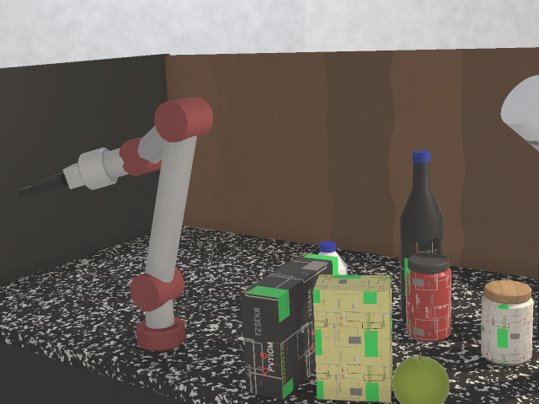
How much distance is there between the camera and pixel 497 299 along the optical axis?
3.872ft

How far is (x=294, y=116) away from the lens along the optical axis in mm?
1846

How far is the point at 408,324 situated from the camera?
1312mm

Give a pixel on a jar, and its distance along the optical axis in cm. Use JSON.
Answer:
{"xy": [507, 322], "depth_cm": 117.7}

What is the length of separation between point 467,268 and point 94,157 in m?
0.81

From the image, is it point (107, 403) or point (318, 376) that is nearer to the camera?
point (318, 376)

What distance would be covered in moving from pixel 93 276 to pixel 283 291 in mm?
745

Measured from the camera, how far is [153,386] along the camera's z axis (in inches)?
48.52

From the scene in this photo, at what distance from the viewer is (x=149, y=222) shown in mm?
2062

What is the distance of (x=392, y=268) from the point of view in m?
1.69

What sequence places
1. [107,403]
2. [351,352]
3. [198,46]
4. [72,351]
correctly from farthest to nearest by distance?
[198,46] > [107,403] > [72,351] > [351,352]

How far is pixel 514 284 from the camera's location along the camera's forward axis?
121.2 cm

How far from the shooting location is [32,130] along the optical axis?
1.74 meters

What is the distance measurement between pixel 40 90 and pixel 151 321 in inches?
27.21

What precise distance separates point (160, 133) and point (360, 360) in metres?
0.46

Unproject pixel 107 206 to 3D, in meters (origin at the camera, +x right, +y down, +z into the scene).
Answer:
(-0.401, 0.011, 1.937)

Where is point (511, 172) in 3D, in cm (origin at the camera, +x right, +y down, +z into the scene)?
(48.4, -6.0, 156.4)

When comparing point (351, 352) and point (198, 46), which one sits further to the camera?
point (198, 46)
